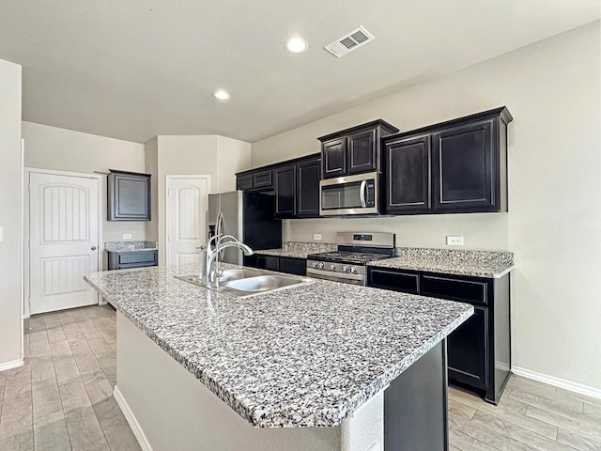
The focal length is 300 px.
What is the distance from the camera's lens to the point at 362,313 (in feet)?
3.84

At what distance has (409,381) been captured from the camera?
1056 mm

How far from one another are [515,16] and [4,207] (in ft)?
14.2

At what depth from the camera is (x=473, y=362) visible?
2180mm

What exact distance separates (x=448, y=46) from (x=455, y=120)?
2.01 feet

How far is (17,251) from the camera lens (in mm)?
2697

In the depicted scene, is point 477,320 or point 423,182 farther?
point 423,182

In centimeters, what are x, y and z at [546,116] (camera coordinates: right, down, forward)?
(194, -86, 239)

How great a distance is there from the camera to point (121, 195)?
188 inches

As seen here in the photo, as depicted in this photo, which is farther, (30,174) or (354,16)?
(30,174)

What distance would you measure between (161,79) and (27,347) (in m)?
3.04

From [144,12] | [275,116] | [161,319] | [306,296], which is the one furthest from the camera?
[275,116]

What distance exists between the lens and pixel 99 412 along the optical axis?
2008mm

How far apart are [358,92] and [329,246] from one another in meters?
1.84

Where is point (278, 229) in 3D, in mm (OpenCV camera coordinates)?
(-330, 63, 4527)

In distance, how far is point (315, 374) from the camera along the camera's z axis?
0.68m

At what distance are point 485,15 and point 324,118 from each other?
2159 millimetres

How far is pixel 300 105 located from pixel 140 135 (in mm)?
2803

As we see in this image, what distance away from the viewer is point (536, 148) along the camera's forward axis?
95.7 inches

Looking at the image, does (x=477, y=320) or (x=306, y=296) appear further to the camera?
(x=477, y=320)

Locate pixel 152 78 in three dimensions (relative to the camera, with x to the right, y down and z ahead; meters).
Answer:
(-1.48, -1.47, 3.02)

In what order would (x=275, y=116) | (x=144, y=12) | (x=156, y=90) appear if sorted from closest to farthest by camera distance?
(x=144, y=12) < (x=156, y=90) < (x=275, y=116)

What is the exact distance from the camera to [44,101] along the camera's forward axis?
3.55 meters
